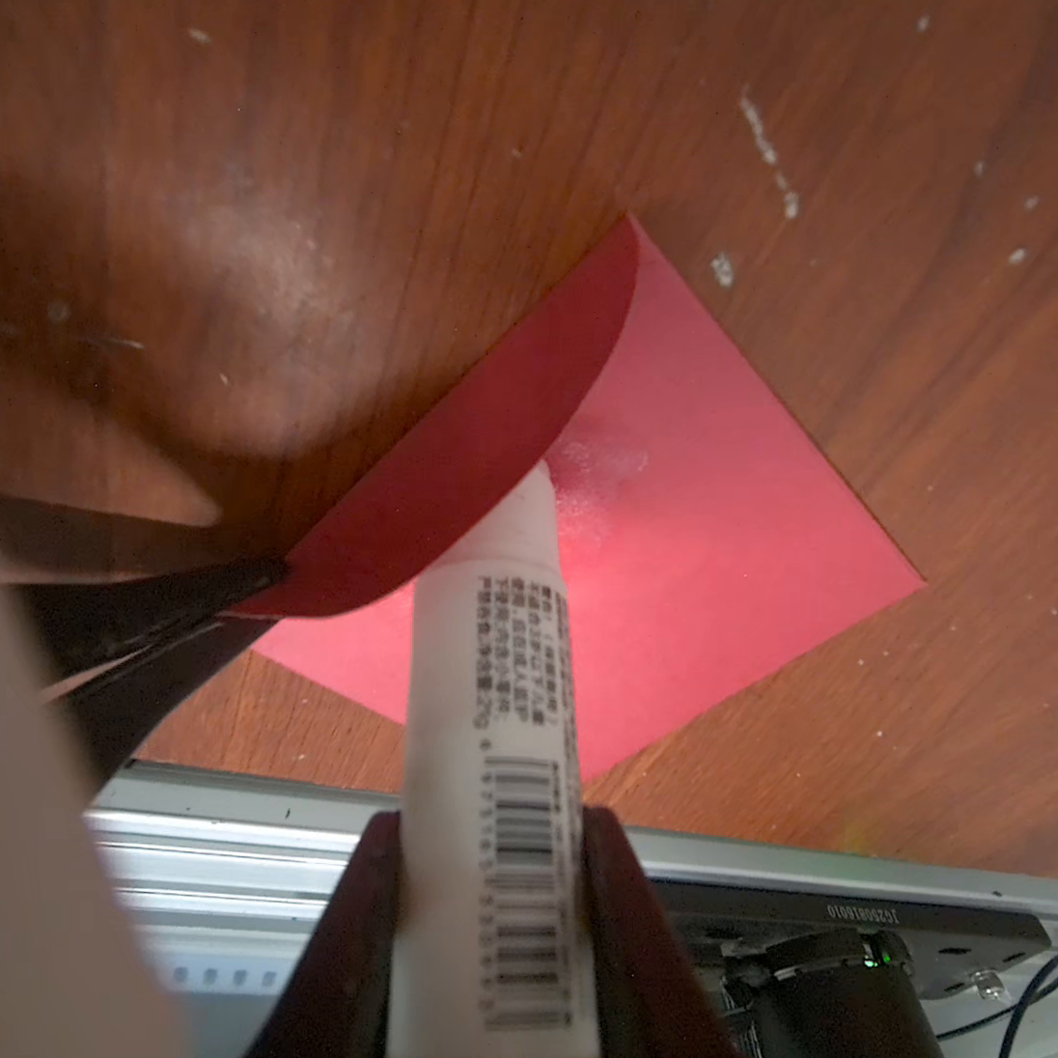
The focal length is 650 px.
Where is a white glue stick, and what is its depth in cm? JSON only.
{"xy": [489, 960], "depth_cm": 6.9}
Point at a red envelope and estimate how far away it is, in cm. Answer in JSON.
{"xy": [721, 545], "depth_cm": 13.3}
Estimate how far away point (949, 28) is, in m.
0.08
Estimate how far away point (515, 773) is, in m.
0.08
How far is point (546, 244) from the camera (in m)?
0.09
